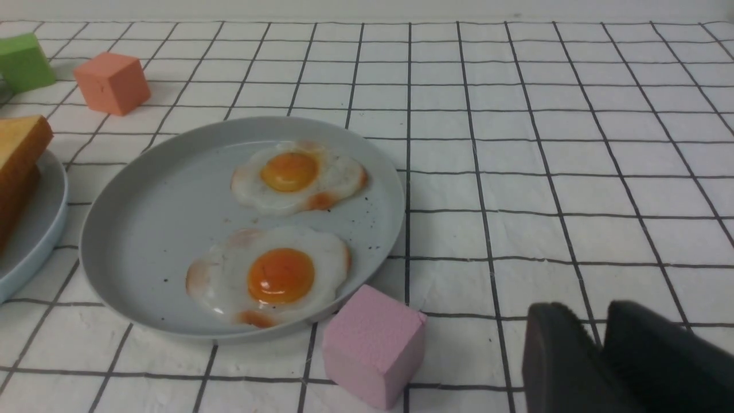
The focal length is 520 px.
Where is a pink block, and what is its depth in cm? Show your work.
Position in the image: (373, 343)
Edge pixels: (347, 390), (399, 302)
Span in the image = √((399 − 347)² + (390 − 302)²) = 102 px
Actual span ≈ 4.7 cm
Distance from the camera = focal length × actual span / span in the image = 520 × 4.7 / 102 = 24.0 cm
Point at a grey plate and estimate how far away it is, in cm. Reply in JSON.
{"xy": [155, 218], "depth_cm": 32.6}
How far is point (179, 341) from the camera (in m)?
0.264
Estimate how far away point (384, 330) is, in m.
0.226
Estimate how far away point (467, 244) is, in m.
0.307
